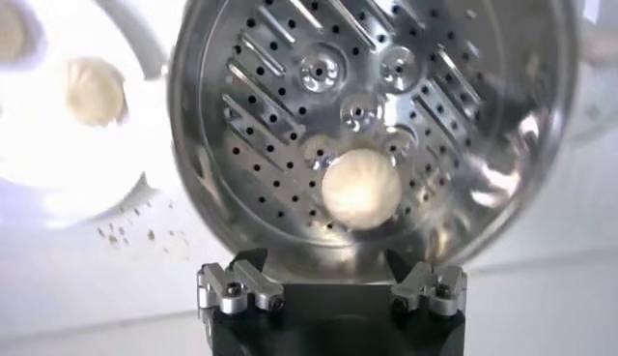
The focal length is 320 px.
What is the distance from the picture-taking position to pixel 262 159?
0.982 feet

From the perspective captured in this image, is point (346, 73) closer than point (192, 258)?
Yes

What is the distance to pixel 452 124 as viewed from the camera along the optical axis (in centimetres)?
30.6

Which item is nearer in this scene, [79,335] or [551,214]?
[79,335]

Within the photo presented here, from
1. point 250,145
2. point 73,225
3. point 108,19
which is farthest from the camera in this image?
point 73,225

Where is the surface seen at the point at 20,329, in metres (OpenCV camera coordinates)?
(-0.465, 0.238, 0.502)

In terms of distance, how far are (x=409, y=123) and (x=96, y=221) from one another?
449 millimetres

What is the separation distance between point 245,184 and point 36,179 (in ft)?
1.066

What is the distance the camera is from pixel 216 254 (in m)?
0.500

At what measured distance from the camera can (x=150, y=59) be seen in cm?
38.7

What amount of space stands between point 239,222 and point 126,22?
0.922 feet

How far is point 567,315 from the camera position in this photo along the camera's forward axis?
0.460 metres

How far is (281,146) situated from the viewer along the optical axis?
29.7cm

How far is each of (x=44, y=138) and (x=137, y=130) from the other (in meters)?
0.124

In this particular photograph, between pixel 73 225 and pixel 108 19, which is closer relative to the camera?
pixel 108 19

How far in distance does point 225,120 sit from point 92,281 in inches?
15.66

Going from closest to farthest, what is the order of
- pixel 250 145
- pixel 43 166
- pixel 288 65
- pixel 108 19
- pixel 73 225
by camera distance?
pixel 288 65, pixel 250 145, pixel 108 19, pixel 43 166, pixel 73 225

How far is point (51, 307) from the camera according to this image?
496 millimetres

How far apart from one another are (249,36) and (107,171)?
29.6 cm

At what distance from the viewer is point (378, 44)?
27.3cm

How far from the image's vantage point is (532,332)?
1.449 ft

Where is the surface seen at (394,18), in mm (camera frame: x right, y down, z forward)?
(69, -136, 267)

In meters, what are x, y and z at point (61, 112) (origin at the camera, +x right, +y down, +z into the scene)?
(-0.315, -0.083, 0.393)
